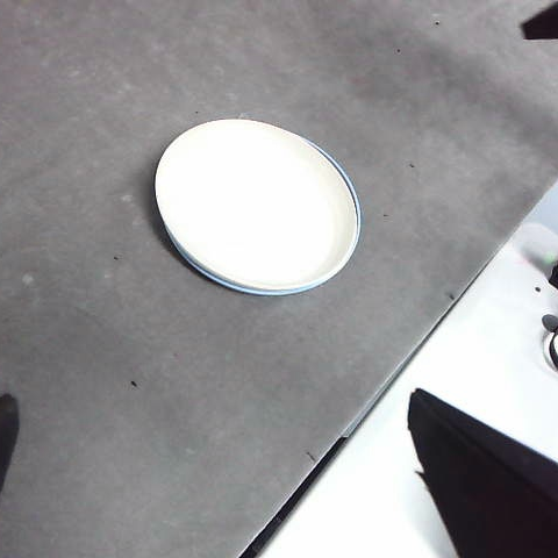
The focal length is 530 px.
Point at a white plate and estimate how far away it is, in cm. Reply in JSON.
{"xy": [259, 209], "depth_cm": 53.2}
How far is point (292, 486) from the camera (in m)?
0.426
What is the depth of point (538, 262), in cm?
55.6
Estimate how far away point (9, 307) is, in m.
0.460
